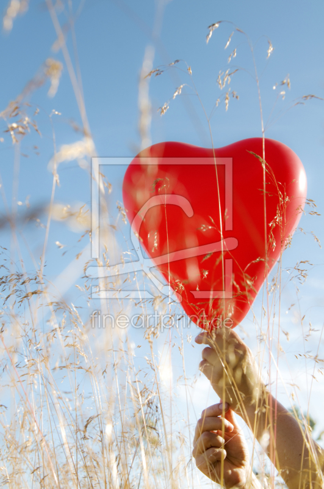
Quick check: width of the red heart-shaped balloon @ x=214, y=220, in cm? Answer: It measures about 26.0 cm.
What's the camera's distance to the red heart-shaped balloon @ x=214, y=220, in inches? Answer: It's about 28.0 in away.
